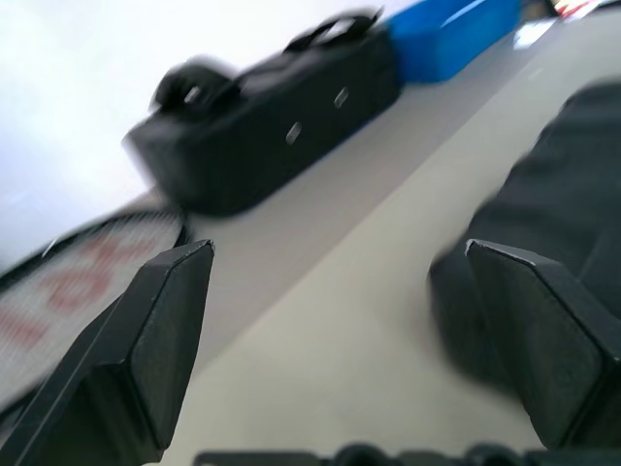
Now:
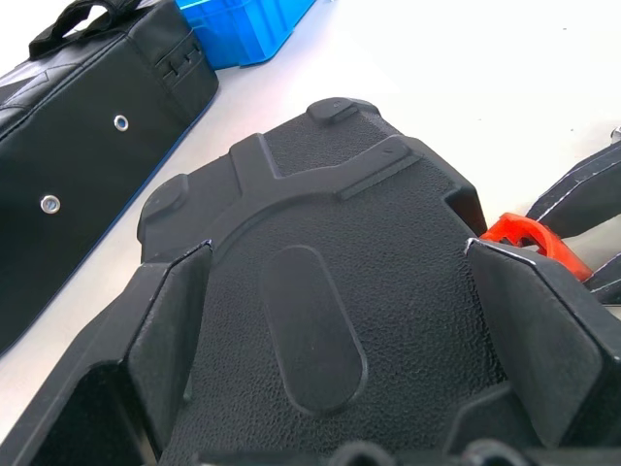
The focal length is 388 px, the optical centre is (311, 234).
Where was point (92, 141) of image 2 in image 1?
[324, 105]
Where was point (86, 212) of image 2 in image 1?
[309, 149]
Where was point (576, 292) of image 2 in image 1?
on the gripper
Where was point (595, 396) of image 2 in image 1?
on the gripper
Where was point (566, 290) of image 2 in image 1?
on the gripper
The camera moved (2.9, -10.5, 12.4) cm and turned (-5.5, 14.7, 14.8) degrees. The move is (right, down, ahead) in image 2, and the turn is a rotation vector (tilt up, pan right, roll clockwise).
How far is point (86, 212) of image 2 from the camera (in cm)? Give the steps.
Same point in image 1: (309, 149)
Lens distortion: small
Corrected for the turn = (309, 149) rotated by (5.5, -14.7, -14.8) degrees = (178, 122)
Disparity in x = 178 − 86 = 92 px
Pixels from centre = 178 − 311 = -133 px
Depth = (focal length × move right − pixels from centre × move ahead) / disparity = (388 × 2.9 − (-133) × 12.4) / 92 = (1125.2 − (-1649.2)) / 92 = 2774.4 / 92 = 30.2 cm
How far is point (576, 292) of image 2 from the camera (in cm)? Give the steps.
Same point in image 1: it moves with the camera, so can't triangulate
Estimated depth ≈ 6.8 cm
